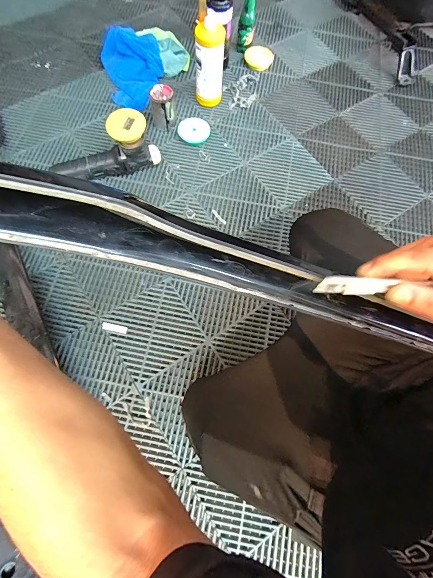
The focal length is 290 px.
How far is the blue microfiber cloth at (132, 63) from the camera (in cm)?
96.8
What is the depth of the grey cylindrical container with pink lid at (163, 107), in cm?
90.0
